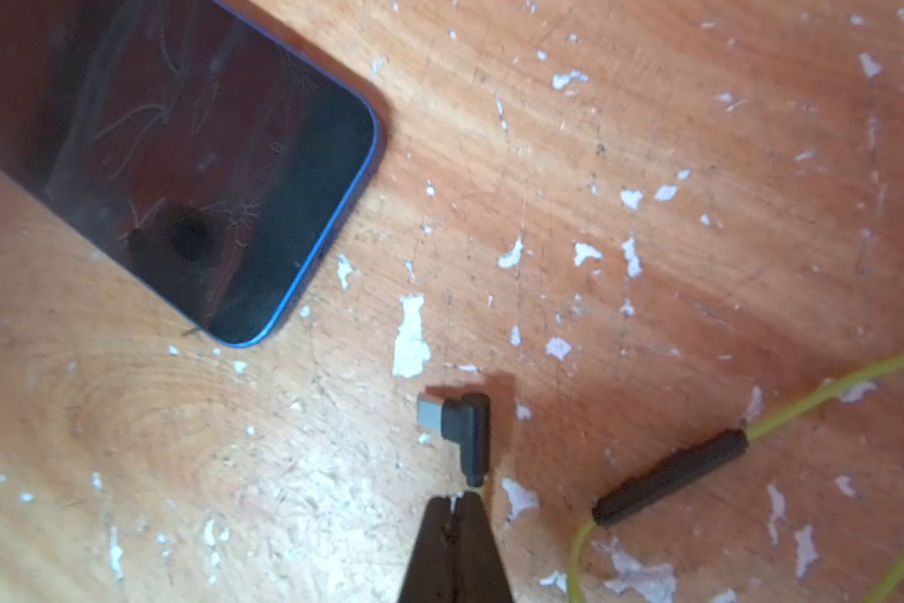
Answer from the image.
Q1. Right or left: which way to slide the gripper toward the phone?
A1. Left, as far as I can tell.

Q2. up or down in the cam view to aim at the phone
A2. Nudge it up.

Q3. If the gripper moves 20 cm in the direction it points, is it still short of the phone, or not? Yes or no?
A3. no

